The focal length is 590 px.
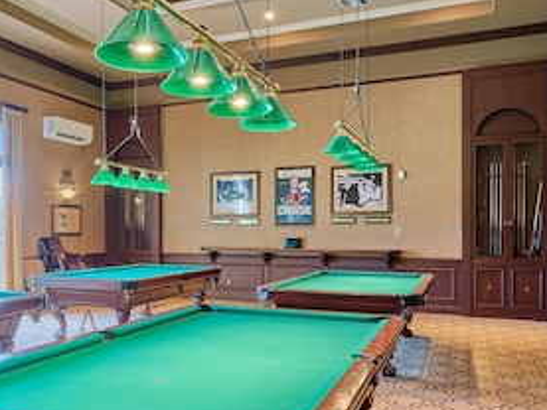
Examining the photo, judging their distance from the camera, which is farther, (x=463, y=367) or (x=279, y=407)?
(x=463, y=367)

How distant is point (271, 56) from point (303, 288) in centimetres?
559

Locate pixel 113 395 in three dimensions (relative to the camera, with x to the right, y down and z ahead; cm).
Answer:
(-53, 63, 187)

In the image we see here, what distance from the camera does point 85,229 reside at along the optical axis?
33.0 ft

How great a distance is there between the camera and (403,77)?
9.47 meters

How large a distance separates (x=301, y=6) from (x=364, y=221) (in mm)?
3347

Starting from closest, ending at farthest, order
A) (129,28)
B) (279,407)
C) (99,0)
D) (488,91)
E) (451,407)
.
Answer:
1. (279,407)
2. (129,28)
3. (451,407)
4. (99,0)
5. (488,91)

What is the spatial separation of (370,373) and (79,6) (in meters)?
6.97

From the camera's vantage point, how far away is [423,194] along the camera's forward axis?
932 cm

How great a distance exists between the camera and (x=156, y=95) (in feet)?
34.5

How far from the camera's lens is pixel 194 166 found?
34.1ft

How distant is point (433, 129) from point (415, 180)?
780mm

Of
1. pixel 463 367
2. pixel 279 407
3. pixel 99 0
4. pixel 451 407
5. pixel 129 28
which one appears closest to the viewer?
pixel 279 407

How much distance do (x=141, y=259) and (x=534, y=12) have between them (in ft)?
22.6

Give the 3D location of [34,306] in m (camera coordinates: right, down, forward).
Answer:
(-1.87, 0.80, 4.32)

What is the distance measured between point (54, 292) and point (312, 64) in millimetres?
6040

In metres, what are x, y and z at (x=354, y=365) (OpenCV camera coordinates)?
(0.29, 0.61, 2.32)

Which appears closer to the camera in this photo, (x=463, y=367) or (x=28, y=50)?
(x=463, y=367)

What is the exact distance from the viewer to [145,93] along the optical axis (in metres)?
10.6

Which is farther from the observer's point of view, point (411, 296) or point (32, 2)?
point (32, 2)

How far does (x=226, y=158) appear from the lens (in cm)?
1026

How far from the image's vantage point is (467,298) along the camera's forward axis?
29.7 ft

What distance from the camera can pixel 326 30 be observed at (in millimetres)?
9212
